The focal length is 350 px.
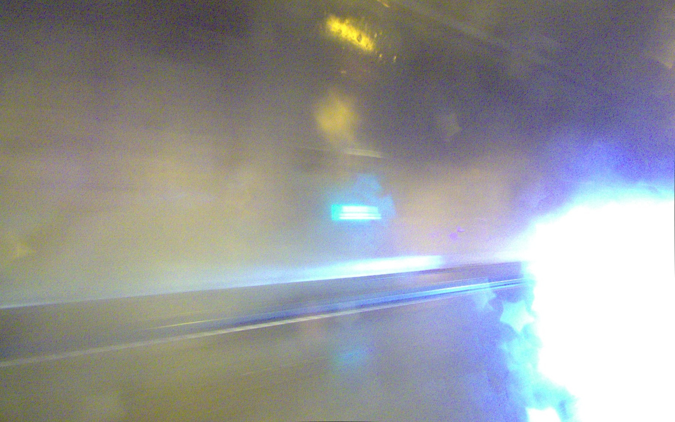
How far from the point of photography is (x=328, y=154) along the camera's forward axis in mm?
7110

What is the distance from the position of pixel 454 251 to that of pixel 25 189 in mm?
8488

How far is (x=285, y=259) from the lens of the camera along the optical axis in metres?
6.55

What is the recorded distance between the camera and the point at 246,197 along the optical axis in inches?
247

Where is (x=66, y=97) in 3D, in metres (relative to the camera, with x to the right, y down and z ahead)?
(-3.86, -1.58, 4.89)

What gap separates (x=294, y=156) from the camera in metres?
6.73

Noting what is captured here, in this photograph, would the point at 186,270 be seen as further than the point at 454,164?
No

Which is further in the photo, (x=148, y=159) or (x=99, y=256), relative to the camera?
(x=148, y=159)

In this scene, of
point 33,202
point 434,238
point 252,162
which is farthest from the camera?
point 434,238

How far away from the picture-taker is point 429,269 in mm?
8247

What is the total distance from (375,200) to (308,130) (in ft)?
6.98

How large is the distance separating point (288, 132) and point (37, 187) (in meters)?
3.86

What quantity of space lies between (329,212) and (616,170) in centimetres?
1315

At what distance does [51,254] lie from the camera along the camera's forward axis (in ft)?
15.8

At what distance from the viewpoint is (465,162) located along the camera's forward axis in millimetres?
9113

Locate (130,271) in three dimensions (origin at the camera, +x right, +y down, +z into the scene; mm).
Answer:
(-3167, 847, 5241)

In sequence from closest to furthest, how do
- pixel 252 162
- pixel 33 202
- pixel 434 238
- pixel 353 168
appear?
pixel 33 202 < pixel 252 162 < pixel 353 168 < pixel 434 238

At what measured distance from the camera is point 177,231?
5657 millimetres

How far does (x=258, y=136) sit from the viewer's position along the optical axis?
6276 millimetres

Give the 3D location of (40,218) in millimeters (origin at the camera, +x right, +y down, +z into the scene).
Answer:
(-4157, 72, 4799)

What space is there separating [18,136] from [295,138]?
4044 mm

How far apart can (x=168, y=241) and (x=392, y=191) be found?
15.6 ft

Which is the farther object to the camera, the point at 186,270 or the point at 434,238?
the point at 434,238
